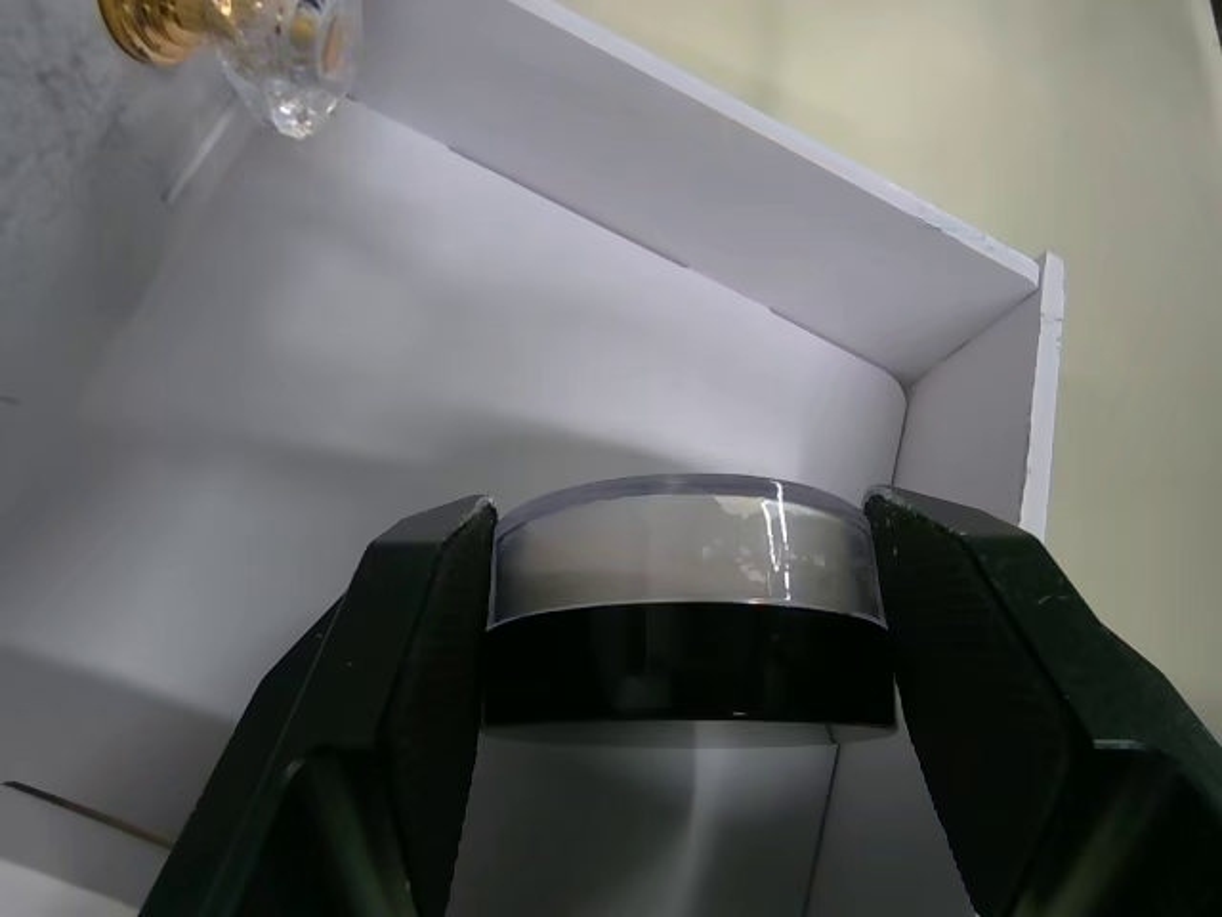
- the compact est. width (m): 0.025
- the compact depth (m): 0.074
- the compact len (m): 0.044
